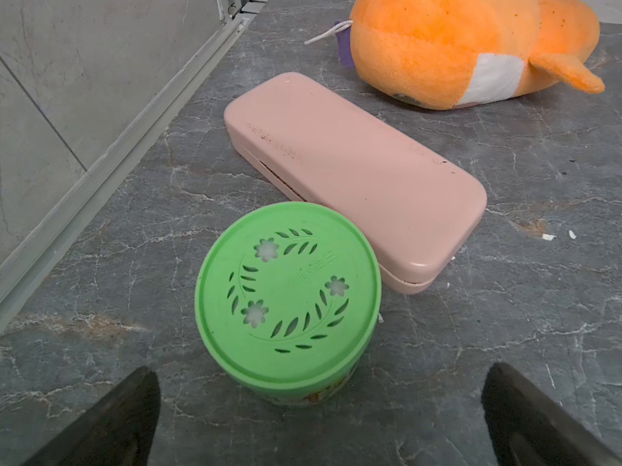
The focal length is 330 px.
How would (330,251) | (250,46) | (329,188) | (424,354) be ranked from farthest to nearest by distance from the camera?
(250,46) > (329,188) > (424,354) > (330,251)

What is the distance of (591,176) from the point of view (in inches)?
8.27

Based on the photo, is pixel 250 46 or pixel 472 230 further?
pixel 250 46

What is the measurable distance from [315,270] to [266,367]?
0.036 m

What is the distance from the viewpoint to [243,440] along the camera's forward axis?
14.6 centimetres

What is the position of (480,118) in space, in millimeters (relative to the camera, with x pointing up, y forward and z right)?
(83, 245, 131)

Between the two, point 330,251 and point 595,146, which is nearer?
point 330,251

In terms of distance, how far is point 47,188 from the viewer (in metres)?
0.267

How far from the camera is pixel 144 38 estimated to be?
32.0cm

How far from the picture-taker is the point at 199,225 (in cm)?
20.4

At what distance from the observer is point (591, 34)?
0.225m

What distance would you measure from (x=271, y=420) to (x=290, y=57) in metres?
0.276

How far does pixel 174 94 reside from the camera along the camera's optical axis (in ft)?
1.136

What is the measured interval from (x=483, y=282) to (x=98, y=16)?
34.7 centimetres

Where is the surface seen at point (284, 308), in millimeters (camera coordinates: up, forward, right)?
(-25, 123, -9)

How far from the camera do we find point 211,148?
0.241 meters

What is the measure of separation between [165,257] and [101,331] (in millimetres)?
44

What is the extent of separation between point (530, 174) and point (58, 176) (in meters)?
0.356

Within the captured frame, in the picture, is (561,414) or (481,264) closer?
(561,414)

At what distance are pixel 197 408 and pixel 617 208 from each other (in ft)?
0.838

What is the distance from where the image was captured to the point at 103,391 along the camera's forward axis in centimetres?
15.9

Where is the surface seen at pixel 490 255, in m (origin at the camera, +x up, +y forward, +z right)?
(-0.012, 0.185, 0.101)

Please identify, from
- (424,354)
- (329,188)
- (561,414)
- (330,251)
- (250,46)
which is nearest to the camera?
(561,414)
